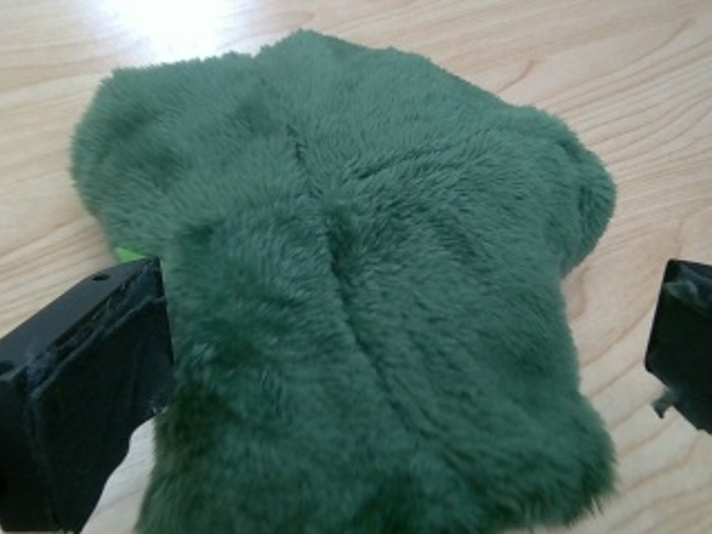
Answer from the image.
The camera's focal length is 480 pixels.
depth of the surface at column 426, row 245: 10.4cm
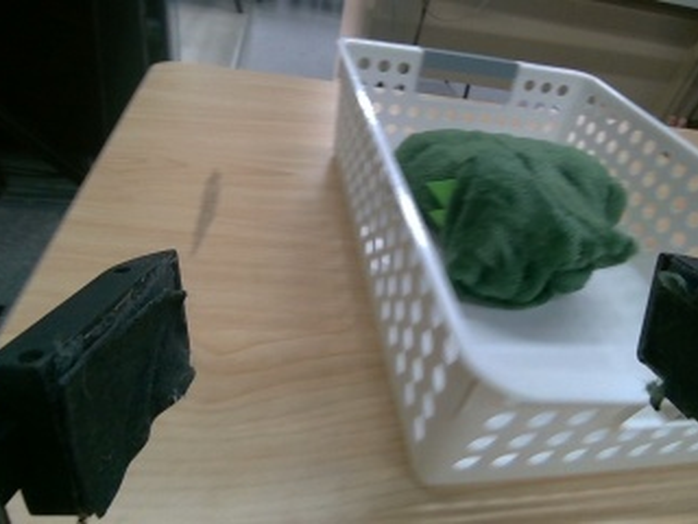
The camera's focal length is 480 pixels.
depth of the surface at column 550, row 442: 16.0cm
